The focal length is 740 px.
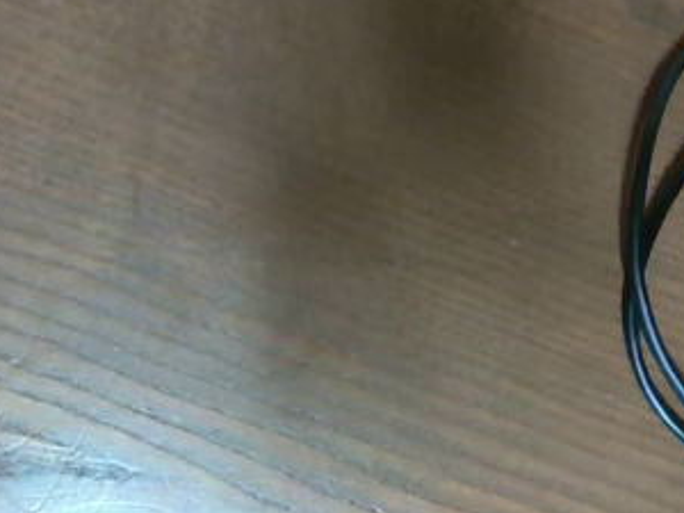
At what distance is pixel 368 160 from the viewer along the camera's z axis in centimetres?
22.5

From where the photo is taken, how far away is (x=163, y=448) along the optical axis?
0.698 ft

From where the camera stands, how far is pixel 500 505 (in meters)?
0.223

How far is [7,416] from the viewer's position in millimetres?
208

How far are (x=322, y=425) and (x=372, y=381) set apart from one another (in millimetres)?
20

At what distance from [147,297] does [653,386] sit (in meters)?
0.159

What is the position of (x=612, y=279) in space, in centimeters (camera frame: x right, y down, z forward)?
(8.7, 0.7, 23.2)

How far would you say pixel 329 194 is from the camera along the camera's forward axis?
0.732 feet

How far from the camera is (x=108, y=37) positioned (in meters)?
0.219

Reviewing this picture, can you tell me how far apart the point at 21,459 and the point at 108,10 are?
0.421 feet

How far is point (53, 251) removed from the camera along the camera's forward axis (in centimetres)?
21.3

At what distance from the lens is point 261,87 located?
0.223 m

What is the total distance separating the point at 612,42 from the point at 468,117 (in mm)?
55

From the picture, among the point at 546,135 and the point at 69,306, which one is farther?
the point at 546,135

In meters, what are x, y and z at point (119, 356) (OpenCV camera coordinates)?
(-0.063, 0.029, 0.213)

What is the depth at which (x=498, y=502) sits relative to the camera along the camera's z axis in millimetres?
223

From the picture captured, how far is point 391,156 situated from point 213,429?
0.097 metres

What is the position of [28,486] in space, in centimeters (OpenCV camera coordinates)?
(-8.7, 6.4, 20.8)

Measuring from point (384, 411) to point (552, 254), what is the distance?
0.238 feet

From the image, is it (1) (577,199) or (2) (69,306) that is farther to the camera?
(1) (577,199)
